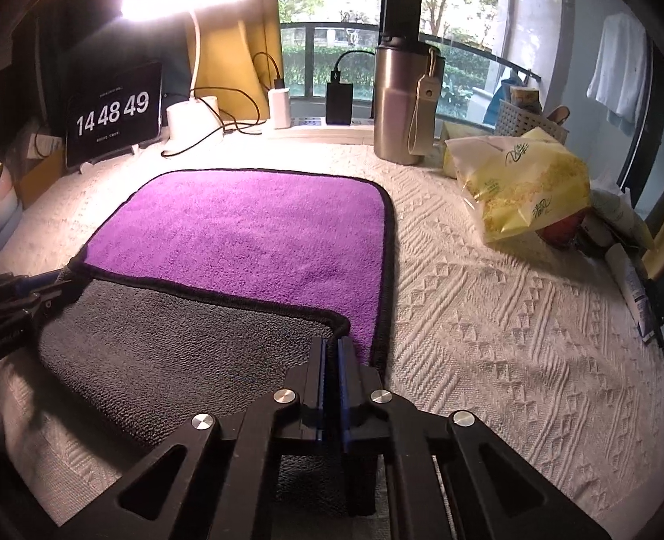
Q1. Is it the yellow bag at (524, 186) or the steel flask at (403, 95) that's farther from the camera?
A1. the steel flask

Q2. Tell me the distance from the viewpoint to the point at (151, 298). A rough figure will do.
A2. approximately 15 cm

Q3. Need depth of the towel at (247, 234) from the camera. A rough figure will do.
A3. approximately 20 cm

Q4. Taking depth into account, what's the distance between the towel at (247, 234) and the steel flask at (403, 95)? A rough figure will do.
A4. approximately 24 cm

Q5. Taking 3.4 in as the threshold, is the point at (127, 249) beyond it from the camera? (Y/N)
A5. Y

